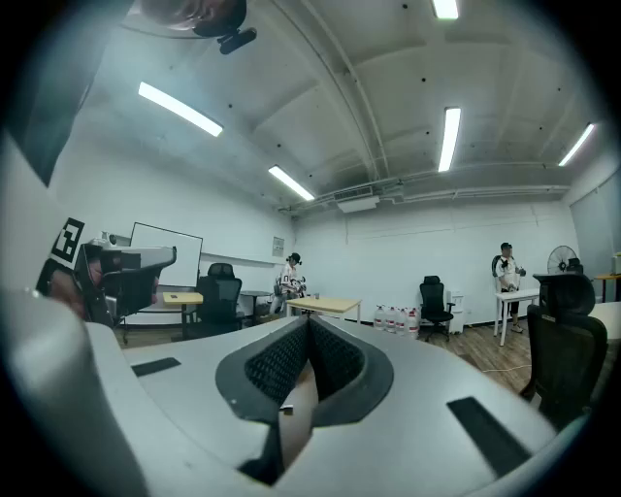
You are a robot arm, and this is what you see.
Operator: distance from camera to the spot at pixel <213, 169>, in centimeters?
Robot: 261.0 cm.
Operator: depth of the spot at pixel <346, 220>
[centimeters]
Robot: 392.6 cm.
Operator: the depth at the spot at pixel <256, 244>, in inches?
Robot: 140.8 in.
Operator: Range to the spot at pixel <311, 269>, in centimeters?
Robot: 423.5 cm.
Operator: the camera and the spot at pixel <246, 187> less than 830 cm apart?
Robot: Yes.
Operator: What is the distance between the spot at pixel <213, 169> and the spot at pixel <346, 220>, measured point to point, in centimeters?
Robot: 347.4 cm.
